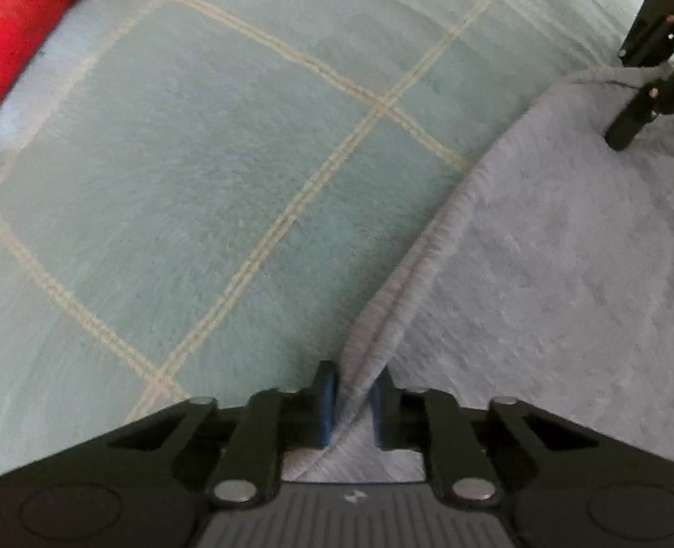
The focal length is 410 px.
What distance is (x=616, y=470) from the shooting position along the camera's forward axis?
60 mm

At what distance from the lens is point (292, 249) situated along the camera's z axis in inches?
7.41

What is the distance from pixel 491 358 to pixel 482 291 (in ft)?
0.101

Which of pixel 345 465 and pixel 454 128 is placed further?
pixel 454 128

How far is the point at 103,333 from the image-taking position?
17.2 centimetres

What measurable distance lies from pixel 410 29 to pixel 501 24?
0.245 feet

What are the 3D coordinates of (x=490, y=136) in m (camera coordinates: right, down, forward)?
(0.086, -0.078, 0.209)

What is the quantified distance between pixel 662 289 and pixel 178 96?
304 mm

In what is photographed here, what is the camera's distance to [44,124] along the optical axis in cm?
18.2

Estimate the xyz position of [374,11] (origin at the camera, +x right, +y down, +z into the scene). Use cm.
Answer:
(2.2, -16.7, 21.8)

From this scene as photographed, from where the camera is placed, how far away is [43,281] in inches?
6.74

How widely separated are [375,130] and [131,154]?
5.08 inches

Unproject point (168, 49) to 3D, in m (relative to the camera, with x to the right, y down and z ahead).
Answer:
(-0.101, -0.132, 0.198)

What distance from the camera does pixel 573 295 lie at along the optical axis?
0.596 feet

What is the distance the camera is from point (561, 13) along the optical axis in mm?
242

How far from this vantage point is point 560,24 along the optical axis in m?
0.239

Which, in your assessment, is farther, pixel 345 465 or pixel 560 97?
pixel 560 97

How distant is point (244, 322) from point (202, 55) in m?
0.153

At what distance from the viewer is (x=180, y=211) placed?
0.185 m

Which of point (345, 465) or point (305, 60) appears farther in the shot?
point (305, 60)

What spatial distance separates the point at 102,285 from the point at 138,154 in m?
0.069
